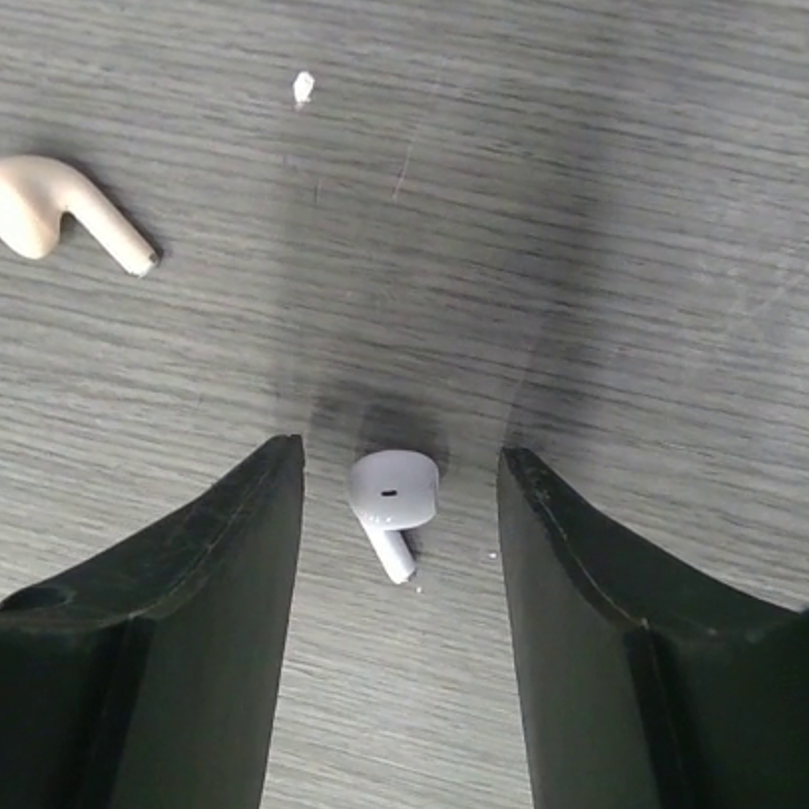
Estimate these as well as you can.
Judging by the image, how wide do you think the earbud at pixel (x=393, y=485) is in centimetres?
1.5 cm
The earbud at pixel (x=393, y=485) — depth in centimetres?
14.7 cm
